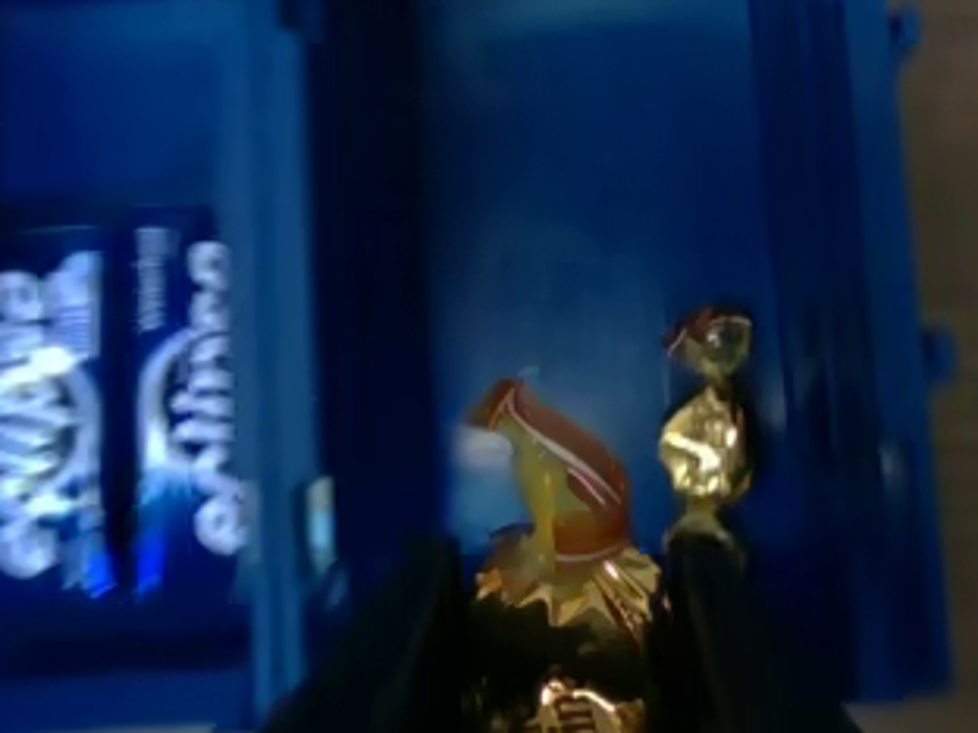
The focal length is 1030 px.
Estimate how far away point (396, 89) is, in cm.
22.3
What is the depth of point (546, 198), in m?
0.239
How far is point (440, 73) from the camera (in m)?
0.242
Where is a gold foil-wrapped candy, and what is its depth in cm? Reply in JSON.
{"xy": [565, 606], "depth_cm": 8.5}
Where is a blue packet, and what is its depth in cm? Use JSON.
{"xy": [20, 308], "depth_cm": 21.3}
